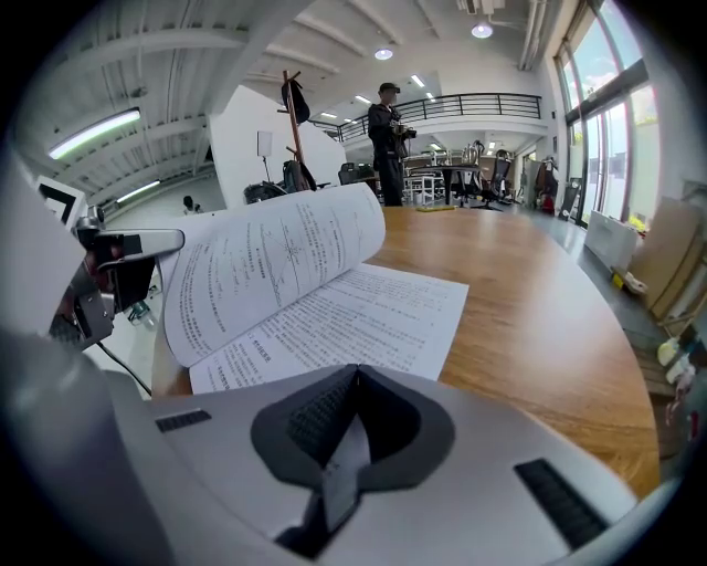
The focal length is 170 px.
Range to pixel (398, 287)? Around 19.3 cm.
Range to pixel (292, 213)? Around 16.8 cm.
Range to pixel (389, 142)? Around 136.9 cm.
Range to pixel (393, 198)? Around 168.1 cm.
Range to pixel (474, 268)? Around 21.0 cm.
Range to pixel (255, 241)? Around 14.8 cm.
